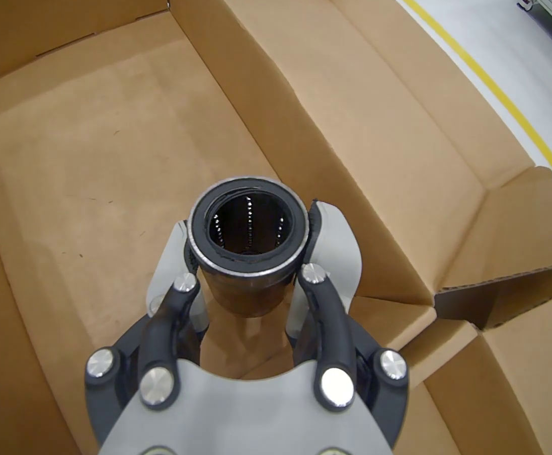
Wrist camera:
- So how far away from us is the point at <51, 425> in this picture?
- 0.118 metres, roughly.
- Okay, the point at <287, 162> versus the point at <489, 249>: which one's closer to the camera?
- Should be the point at <489, 249>.
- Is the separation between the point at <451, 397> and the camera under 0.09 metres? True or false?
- false
